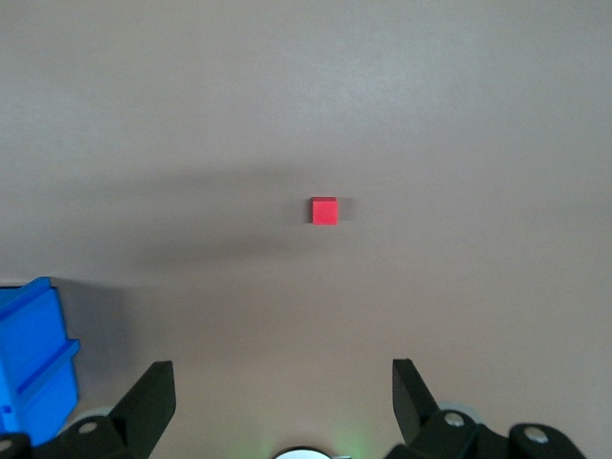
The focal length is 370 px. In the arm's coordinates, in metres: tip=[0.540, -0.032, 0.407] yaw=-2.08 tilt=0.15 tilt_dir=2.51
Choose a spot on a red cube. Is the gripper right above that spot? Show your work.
Red cube: pixel (323, 206)
Spot straight below the gripper: (303, 197)
Offset right in the image: about 0.029 m
Offset up in the image: about -0.008 m
Image right, in the arm's axes = (cos(yaw), sin(yaw)) = (cos(-2.08), sin(-2.08)) = (-0.487, -0.873)
Image up, in the arm's axes = (-sin(yaw), cos(yaw)) = (0.873, -0.487)
Move = offset right * image right + offset up * image up = 0.029 * (-0.487, -0.873) + (-0.008) * (0.873, -0.487) = (-0.021, -0.021) m
Goal = tip + move = (0.540, -0.032) + (-0.021, -0.021) = (0.519, -0.053) m
Distance to move = sqrt((-0.021)^2 + (-0.021)^2) = 0.030 m
Lined up (within 0.02 m)? 0.030 >= 0.02, so no
